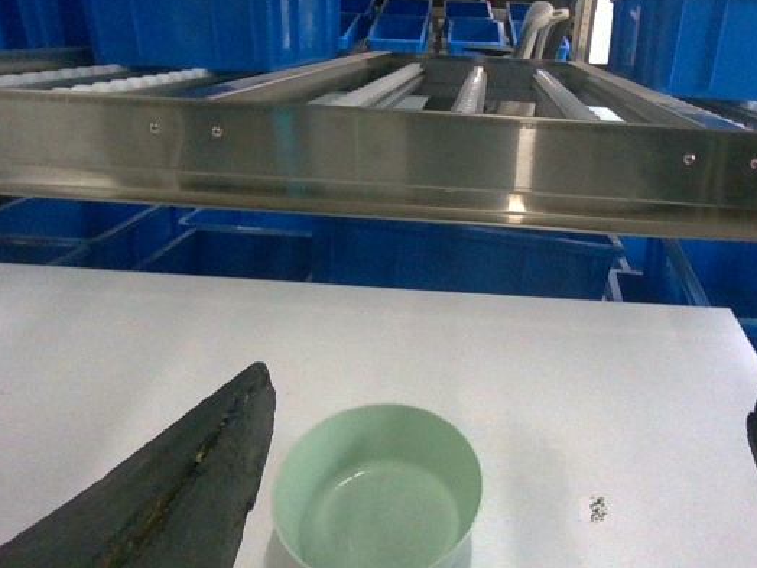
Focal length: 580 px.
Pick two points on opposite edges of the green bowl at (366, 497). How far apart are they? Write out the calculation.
True span ≈ 12.1 cm
Edge pixels: (272, 497), (481, 497)
Apparent span = 481 − 272 = 209 px
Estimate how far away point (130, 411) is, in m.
0.44
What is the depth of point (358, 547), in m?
0.35
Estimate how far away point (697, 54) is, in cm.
92.3
